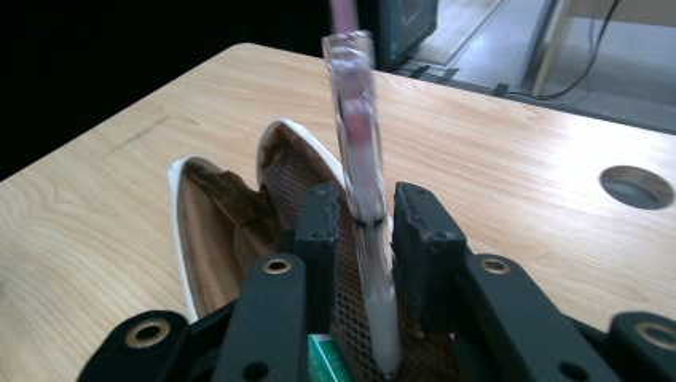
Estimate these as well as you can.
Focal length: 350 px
**Question:** Camera-to-open white pouch near [208, 239] range? Reply in plain English.
**Answer:** Maybe 18.8cm.

**Question:** What's the camera's distance to point [670, 110]? Reply in plain English.
**Answer:** The camera is 130.2cm from point [670, 110].

**Question:** How far is the open white pouch near [208, 239] located from point [670, 110]? Reply in plain English.
**Answer:** My estimate is 176.5cm.

